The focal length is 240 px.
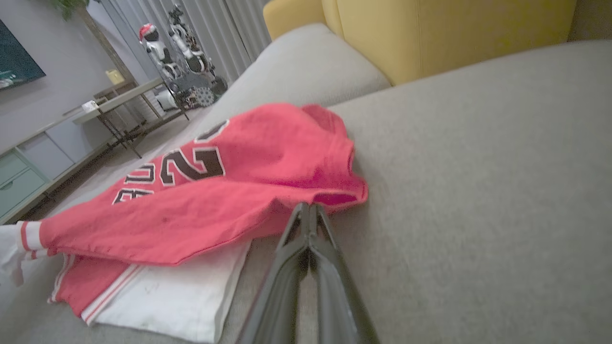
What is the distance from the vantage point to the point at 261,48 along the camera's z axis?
10.649 feet

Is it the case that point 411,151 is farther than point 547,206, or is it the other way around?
point 411,151

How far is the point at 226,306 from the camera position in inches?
5.97

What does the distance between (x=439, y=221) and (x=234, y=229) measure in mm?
134

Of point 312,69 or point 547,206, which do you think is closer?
point 547,206

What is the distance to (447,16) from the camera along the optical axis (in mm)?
394

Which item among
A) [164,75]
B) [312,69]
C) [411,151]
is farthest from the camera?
[164,75]

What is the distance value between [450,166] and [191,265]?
0.213 meters

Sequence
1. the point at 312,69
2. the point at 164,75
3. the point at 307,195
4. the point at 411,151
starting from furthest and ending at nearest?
1. the point at 164,75
2. the point at 312,69
3. the point at 411,151
4. the point at 307,195

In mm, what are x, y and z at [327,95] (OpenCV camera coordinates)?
(48, -218, 538)

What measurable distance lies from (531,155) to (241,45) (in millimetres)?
3814

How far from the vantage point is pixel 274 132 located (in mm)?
222

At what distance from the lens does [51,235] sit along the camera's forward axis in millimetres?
209

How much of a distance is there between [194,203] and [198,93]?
2893mm

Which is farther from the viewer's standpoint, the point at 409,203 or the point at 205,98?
the point at 205,98

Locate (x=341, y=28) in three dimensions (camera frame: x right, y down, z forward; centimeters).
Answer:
(19.9, -92.4, 132.3)

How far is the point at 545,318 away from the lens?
9.8cm

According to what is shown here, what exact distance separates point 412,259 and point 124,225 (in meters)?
0.235

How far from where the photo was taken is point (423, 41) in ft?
1.412

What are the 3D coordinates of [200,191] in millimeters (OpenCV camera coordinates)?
(-92, 1, 204)

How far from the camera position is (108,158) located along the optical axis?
231.6 centimetres

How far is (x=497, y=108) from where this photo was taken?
21.5 centimetres

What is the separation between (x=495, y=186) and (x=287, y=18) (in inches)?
110.50
